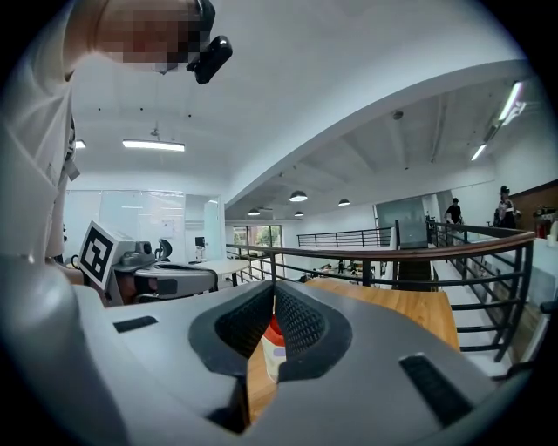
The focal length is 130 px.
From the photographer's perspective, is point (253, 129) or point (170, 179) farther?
point (170, 179)

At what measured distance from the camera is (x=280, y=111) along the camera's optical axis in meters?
1.743

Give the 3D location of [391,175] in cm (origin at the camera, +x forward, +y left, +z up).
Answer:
(452.0, -507.6, 191.6)

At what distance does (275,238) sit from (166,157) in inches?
260.23

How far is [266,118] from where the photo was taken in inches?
81.63

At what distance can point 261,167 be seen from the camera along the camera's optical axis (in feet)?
6.944

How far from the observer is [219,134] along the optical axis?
2.759m

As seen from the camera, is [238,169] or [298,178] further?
[298,178]

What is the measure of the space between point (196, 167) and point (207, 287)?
4.036m

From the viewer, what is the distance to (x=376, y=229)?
5.495 meters

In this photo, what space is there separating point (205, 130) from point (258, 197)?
15.272ft

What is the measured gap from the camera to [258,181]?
2.362 metres

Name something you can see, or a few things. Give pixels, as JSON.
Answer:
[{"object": "bucket", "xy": [273, 345]}]

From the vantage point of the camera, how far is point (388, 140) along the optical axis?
298.2cm

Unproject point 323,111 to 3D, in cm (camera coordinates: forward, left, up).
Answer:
(111.5, -50.4, 114.5)

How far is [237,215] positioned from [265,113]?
5066 millimetres

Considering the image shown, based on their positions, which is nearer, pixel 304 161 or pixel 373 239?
pixel 304 161

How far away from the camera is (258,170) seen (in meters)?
2.173
